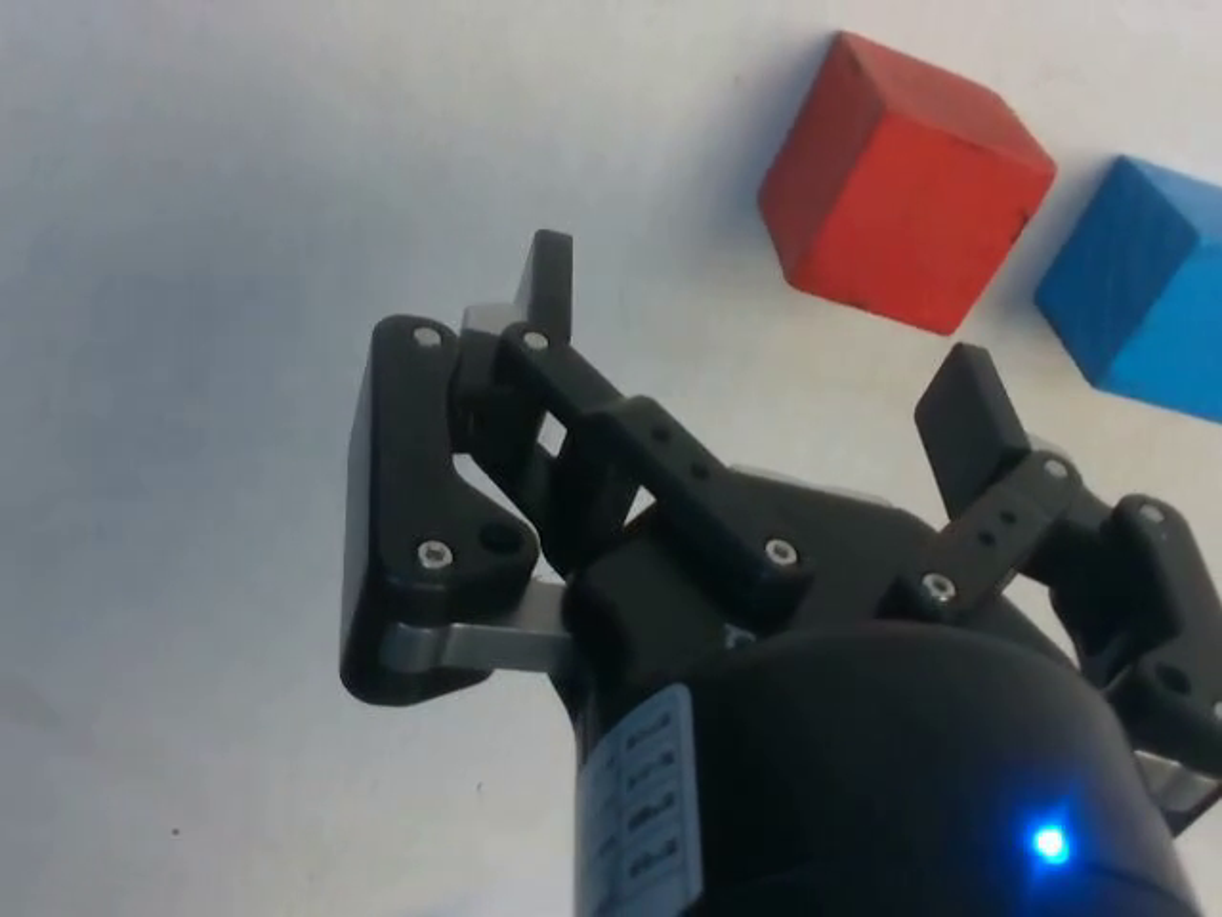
With a horizontal ruler's zero at the left edge of the photo, which has the larger reading, the red cube at [905, 182] or the blue cube at [1131, 291]?
(A) the red cube
(B) the blue cube
=> B
If this image had been mistakenly mirrored left-to-right, on which side of the red cube at [905, 182] would the blue cube at [1131, 291] appear, left or right?
(A) right
(B) left
=> B
